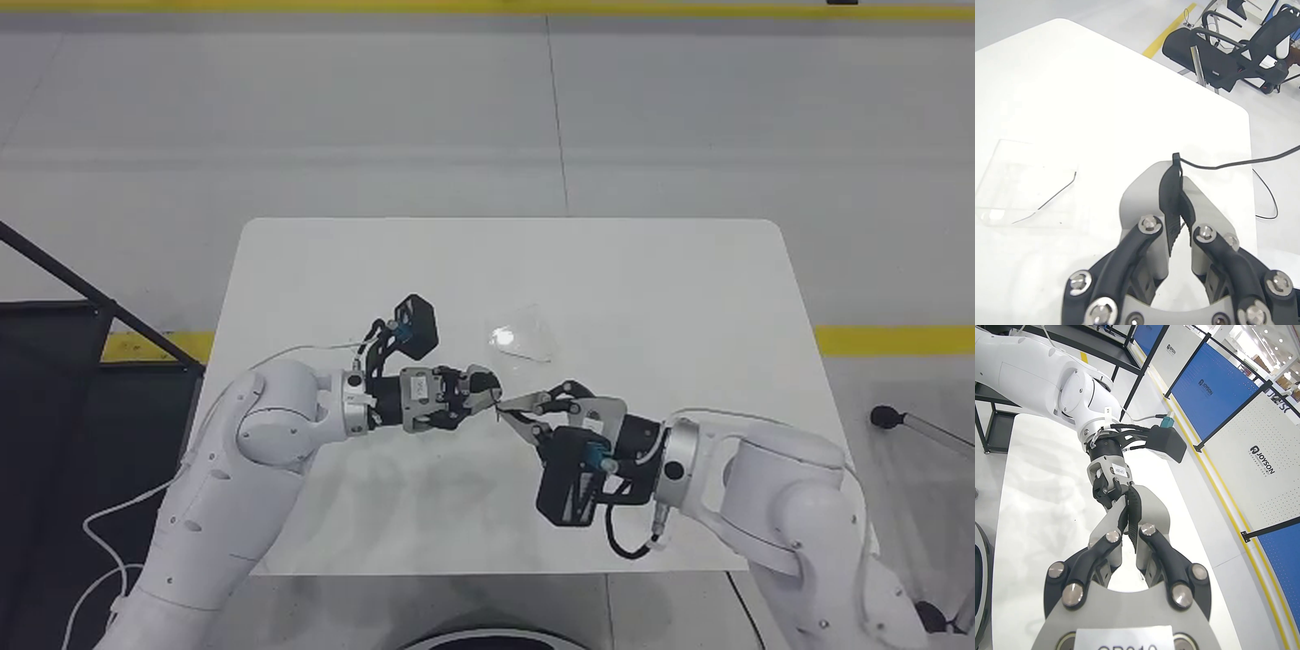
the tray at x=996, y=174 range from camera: 292 millimeters
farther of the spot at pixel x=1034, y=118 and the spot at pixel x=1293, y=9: the spot at pixel x=1293, y=9
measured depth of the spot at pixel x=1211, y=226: 86 millimeters
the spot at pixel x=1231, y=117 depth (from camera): 536 millimeters
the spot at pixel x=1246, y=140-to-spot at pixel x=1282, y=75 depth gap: 1495 millimeters
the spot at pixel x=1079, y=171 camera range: 323 millimeters
